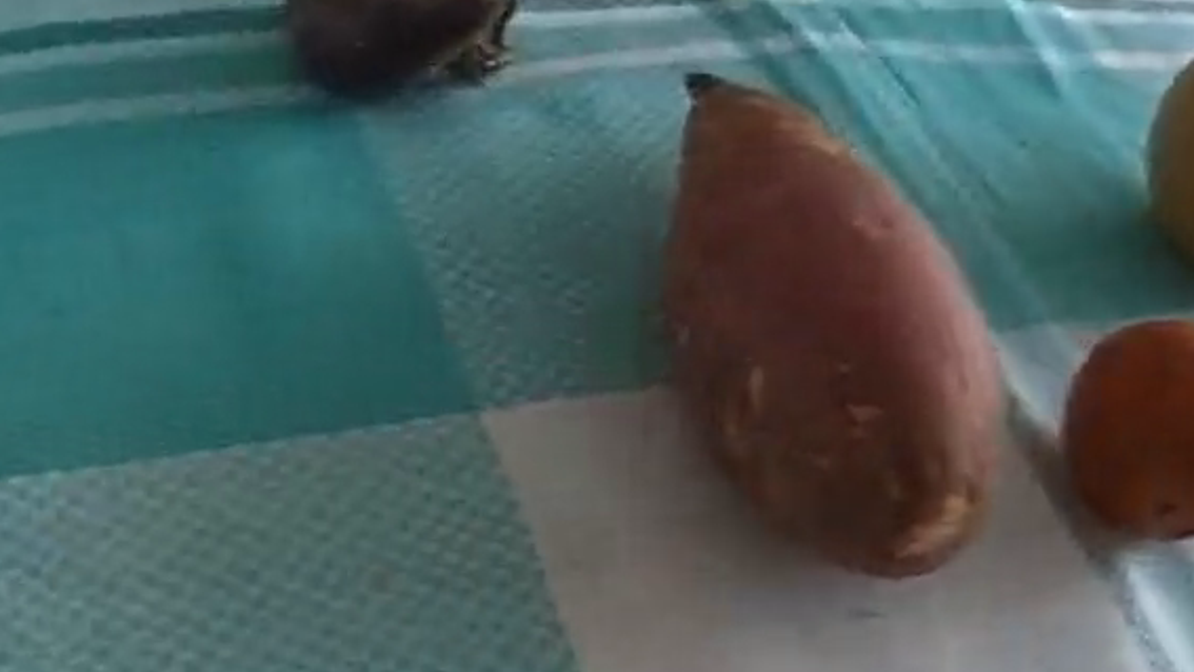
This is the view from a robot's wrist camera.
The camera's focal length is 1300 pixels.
**If this photo were rotated 90 degrees clockwise, would the orange seen at (1167, 411) end up nearer the bottom or top?**
bottom

**Using column numbers that increase to the right, is the column of the orange seen at (1167, 411) the bigger number compared with the reddish sweet potato?**
yes

**To get the reddish sweet potato centred in the shot as soon as possible, should the camera turn left or right?**
right

